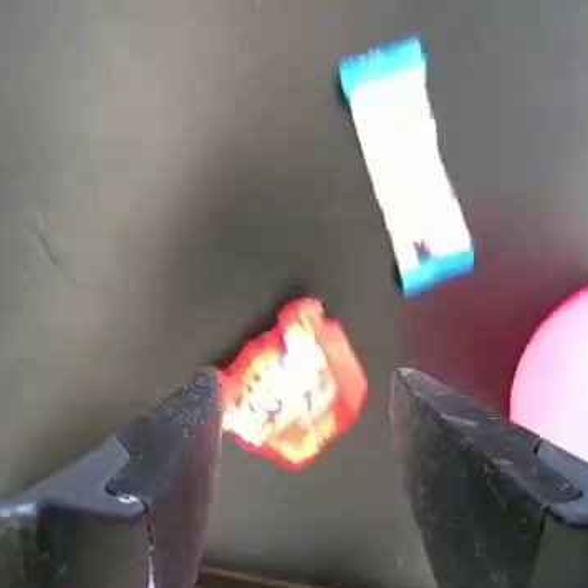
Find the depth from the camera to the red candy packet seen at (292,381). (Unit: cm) 22.3 centimetres
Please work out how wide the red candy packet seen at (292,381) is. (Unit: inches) 2.6 inches
